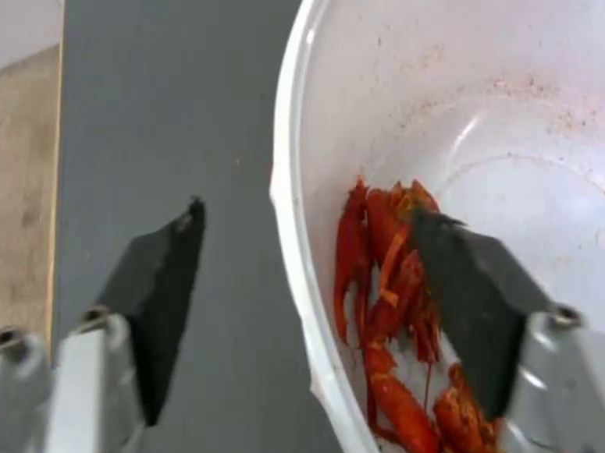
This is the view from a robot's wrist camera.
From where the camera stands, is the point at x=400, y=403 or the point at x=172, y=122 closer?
The point at x=400, y=403

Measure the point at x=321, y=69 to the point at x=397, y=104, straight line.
Roughly 7.7 centimetres

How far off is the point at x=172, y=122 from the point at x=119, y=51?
Roughly 6.6 centimetres

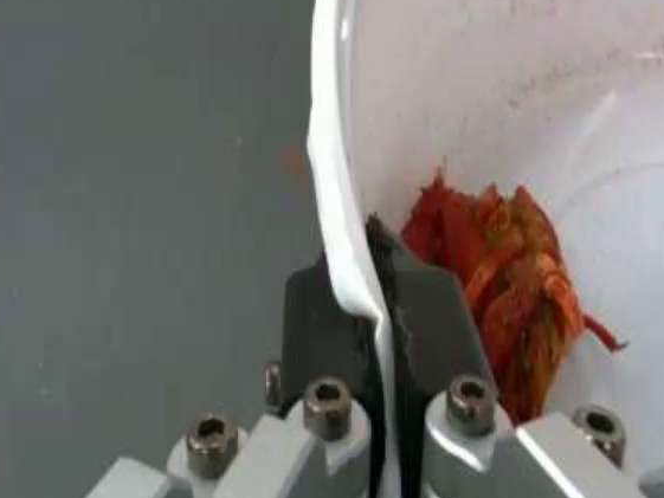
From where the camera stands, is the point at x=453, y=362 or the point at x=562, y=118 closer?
The point at x=453, y=362

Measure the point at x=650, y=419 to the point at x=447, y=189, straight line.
Roughly 7.9 centimetres

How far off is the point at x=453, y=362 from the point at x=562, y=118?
Roughly 12.3 centimetres

